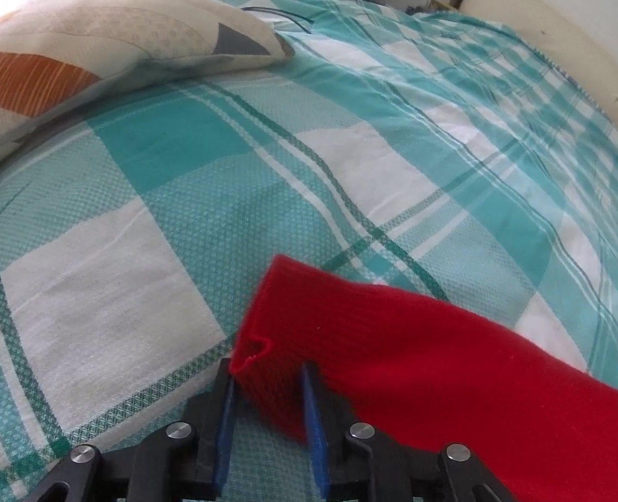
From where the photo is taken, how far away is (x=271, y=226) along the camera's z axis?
14.2cm

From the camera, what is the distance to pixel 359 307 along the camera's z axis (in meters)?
0.124

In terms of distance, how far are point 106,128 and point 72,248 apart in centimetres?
9.2

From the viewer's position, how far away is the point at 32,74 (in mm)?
112

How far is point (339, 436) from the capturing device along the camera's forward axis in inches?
2.82

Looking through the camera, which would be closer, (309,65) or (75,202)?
(75,202)

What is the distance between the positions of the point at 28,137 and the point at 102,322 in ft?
0.473

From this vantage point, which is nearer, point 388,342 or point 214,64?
point 388,342

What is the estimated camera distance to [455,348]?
125mm

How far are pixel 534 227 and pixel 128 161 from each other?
0.296 metres

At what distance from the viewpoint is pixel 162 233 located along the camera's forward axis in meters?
0.121

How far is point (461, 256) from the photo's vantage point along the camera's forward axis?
17.3cm

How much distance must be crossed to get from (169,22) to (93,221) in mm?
160

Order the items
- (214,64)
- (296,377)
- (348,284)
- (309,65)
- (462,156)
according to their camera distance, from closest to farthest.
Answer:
1. (296,377)
2. (348,284)
3. (214,64)
4. (462,156)
5. (309,65)

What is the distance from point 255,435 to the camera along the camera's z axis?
0.295 feet

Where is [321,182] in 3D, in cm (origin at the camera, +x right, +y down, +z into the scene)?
(0.7, -3.7, 17.2)

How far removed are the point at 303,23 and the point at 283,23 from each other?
35 millimetres

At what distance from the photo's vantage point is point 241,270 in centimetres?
12.4

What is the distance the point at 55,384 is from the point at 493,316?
0.202m

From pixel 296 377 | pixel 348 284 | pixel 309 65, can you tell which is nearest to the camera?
pixel 296 377

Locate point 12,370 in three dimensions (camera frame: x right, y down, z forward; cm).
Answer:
(-9.9, 3.7, 6.7)

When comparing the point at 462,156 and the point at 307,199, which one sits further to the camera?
the point at 462,156

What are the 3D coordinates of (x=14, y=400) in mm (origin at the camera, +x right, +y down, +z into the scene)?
(-94, 46, 62)
